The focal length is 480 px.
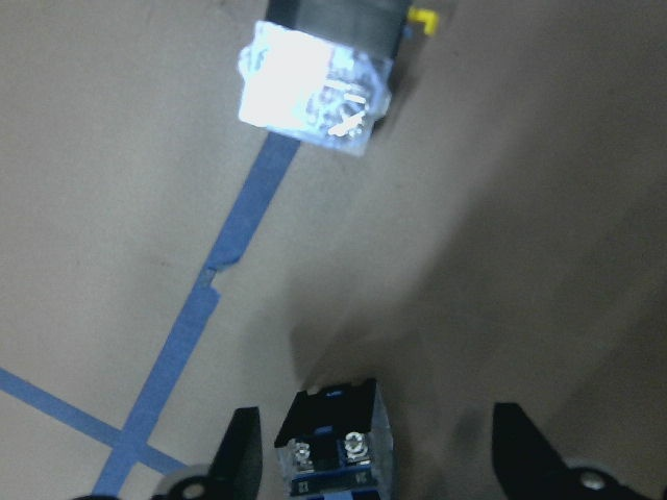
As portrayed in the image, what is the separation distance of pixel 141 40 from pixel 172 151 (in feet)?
0.108

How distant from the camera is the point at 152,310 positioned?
0.170 m

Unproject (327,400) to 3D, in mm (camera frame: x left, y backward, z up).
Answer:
(3, -160, -49)

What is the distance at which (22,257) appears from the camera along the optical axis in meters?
0.168

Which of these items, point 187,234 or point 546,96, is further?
point 187,234

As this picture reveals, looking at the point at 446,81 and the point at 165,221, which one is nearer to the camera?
the point at 446,81

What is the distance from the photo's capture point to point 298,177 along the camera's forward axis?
150mm

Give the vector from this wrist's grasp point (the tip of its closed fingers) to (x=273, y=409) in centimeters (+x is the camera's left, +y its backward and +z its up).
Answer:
(3.6, -1.8, -0.1)

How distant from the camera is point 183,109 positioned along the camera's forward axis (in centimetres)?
14.7

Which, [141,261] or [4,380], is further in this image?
[4,380]

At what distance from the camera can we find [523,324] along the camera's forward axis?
6.21 inches

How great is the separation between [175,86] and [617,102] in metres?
0.127

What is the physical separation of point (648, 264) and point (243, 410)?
13.2 cm

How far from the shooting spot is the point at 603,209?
14.4 centimetres

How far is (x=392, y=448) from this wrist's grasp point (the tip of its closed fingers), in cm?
1.4

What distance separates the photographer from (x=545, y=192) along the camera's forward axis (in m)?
0.144

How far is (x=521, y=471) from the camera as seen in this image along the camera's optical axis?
125 mm

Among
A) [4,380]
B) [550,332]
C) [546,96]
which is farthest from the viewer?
[4,380]

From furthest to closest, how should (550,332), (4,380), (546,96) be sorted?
(4,380) > (550,332) > (546,96)

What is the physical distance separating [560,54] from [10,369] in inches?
8.53

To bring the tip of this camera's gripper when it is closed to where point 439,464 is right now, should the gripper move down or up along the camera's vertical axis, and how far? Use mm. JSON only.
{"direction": "down", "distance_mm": 21}

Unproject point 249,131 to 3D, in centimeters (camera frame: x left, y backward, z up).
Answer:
(2.6, -14.7, 3.7)

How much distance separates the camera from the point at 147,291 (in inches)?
6.59

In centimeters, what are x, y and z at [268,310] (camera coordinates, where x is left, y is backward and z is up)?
(2.3, -16.5, -2.0)

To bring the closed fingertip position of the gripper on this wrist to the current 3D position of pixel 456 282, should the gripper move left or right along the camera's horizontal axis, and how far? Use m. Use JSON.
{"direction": "right", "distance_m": 0.026}

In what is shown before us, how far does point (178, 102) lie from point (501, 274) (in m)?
0.113

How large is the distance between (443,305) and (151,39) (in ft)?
0.397
